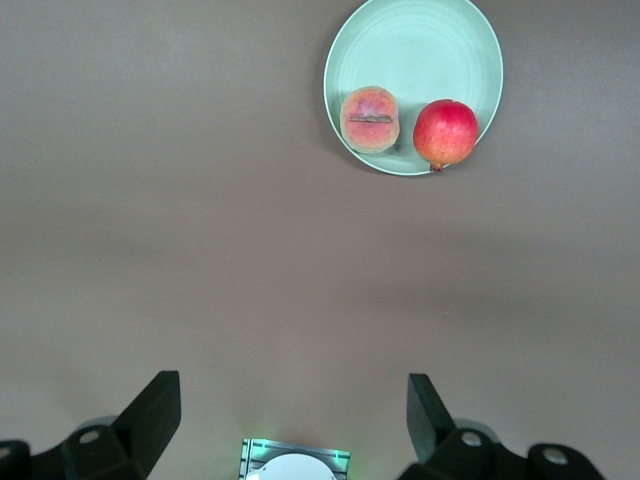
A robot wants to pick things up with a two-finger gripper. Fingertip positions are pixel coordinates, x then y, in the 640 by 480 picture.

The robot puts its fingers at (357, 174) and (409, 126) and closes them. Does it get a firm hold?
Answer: No

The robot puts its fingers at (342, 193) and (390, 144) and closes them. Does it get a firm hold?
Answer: No

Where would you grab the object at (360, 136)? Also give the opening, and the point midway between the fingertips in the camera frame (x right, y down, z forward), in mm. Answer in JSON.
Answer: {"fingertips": [[367, 83], [370, 156]], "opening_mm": 90, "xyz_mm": [59, -154, 494]}

